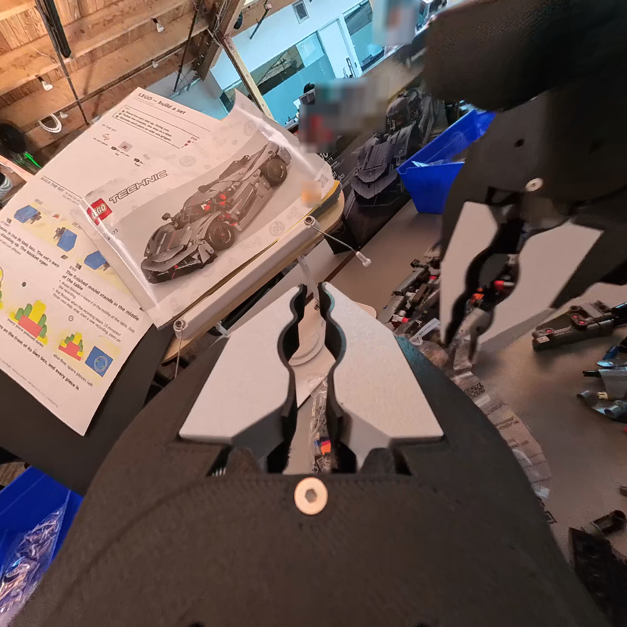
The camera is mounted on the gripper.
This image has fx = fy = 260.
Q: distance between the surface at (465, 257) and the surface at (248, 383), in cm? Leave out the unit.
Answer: 16.0
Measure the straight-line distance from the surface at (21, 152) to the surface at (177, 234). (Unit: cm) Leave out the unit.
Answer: 633.4
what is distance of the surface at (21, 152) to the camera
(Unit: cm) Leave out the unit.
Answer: 413.2
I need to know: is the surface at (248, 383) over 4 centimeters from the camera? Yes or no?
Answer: Yes
